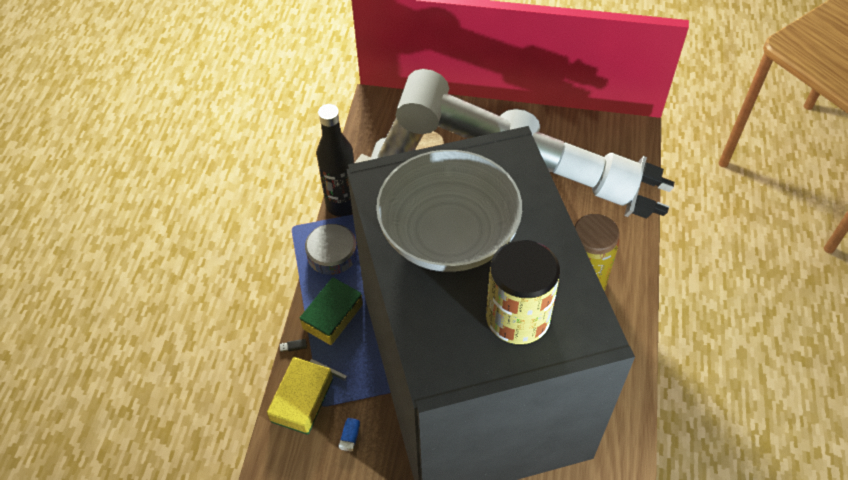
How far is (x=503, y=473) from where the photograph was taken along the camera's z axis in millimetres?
1166

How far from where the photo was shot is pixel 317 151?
137.2 centimetres

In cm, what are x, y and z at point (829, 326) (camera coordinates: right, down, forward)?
(104.0, 22.2, 218.2)

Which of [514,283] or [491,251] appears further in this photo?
[491,251]

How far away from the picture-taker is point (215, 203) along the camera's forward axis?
244.1cm

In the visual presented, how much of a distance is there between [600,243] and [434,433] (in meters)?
0.432

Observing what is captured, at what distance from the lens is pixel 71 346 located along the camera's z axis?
85.94 inches

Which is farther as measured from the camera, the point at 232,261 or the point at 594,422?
the point at 232,261

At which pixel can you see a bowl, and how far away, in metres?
(449, 209), 1.079 metres

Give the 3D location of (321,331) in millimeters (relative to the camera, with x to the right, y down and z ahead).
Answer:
(-158, 141, 1309)

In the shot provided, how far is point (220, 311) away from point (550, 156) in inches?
48.78

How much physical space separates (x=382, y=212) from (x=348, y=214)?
452 mm

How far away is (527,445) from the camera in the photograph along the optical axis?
1.101 meters

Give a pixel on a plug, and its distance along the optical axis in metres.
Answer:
(293, 345), 1.326 metres

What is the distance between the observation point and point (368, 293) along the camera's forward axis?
4.157ft

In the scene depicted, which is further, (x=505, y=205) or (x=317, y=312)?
(x=317, y=312)

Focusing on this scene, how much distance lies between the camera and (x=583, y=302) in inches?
39.46

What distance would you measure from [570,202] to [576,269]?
47.6 cm

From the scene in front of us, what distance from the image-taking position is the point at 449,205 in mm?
1082
